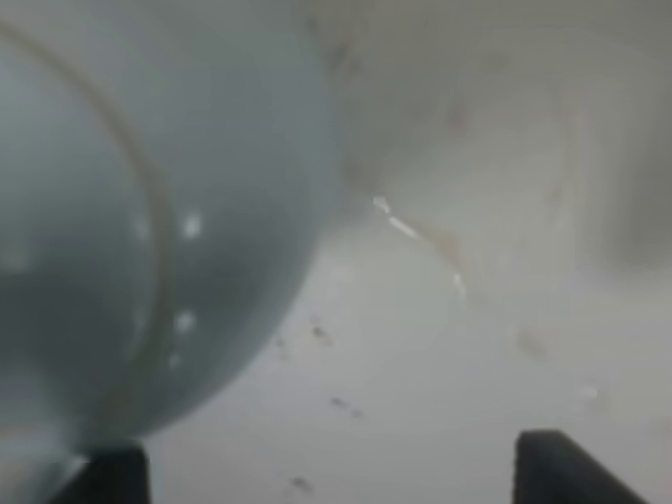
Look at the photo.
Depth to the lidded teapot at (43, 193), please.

6.6 inches

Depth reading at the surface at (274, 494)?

7.4 inches

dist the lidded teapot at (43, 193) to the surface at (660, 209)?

4.3 inches

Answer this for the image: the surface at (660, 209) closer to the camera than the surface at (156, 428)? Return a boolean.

true

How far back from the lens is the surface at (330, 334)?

6.8 inches

